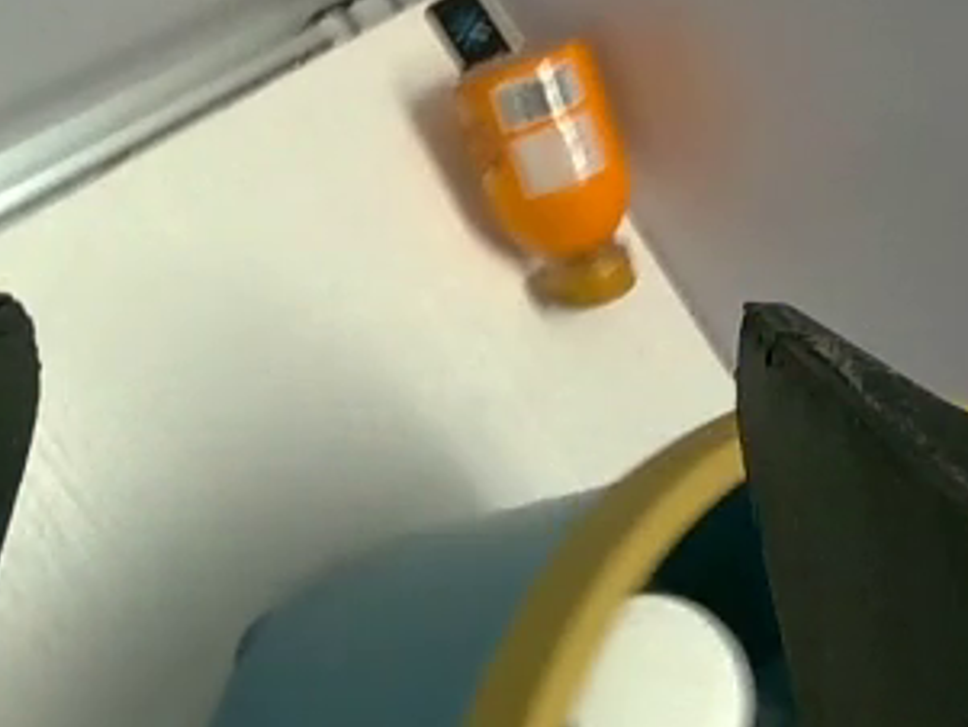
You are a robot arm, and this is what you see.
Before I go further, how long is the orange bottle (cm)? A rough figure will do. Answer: 12 centimeters
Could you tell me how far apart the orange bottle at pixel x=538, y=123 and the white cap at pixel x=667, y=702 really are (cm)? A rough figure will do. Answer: 31 centimeters
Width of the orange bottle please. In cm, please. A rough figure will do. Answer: 6 centimeters
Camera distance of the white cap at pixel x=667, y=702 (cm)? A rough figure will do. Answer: 25 centimeters
